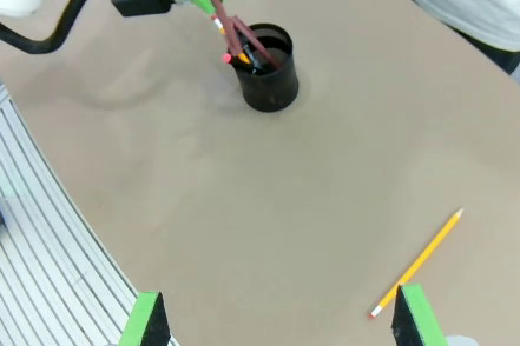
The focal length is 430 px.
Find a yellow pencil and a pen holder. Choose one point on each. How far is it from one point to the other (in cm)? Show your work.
Yellow pencil: pixel (453, 220), depth ≈ 51.5 cm
Pen holder: pixel (269, 90), depth ≈ 53.8 cm
Difference across the image ≈ 28.9 cm
Depth difference = 53.8 - 51.5 = 2.3 cm
Straight-line distance = sqrt(difference across the image^2 + depth difference^2) = sqrt(28.9^2 + 2.3^2) = 29.0 cm
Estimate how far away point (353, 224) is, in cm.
53.5
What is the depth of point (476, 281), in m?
0.491
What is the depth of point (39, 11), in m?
0.732
